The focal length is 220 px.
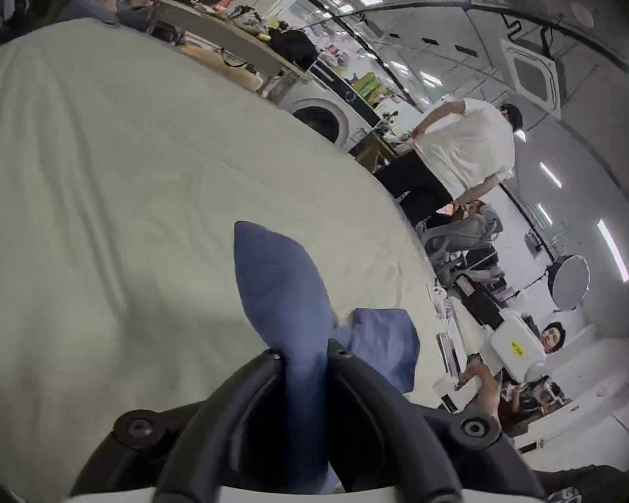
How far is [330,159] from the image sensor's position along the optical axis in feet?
2.620

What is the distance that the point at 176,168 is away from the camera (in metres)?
0.256

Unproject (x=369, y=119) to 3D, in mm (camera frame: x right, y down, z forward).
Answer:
(359, -834, 1211)

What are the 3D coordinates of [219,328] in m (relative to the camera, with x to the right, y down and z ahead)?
(-0.097, 0.080, 0.204)

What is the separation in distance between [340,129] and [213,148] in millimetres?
1148

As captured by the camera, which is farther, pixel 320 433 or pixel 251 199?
pixel 251 199

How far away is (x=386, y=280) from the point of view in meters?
0.554

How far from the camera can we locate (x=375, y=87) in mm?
1047

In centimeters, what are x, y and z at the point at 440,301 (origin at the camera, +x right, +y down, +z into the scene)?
(49.8, 19.8, 77.1)

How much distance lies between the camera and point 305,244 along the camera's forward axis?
1.254 feet

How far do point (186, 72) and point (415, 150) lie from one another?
48.64 inches

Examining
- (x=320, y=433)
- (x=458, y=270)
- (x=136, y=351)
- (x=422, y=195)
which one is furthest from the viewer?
(x=458, y=270)

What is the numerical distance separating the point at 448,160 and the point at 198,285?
1416 mm

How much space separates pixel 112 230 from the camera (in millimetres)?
160

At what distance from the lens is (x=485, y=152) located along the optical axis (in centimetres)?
101.9

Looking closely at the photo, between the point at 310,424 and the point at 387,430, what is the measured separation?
1.43 inches

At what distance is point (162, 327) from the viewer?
16.4 centimetres

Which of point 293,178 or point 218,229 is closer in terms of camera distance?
point 218,229

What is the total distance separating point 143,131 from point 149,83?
204mm

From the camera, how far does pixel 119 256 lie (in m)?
0.158

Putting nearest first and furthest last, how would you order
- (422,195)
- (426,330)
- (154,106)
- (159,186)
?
(159,186)
(154,106)
(426,330)
(422,195)

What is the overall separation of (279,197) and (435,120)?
133.0 cm

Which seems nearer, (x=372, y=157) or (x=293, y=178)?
(x=293, y=178)
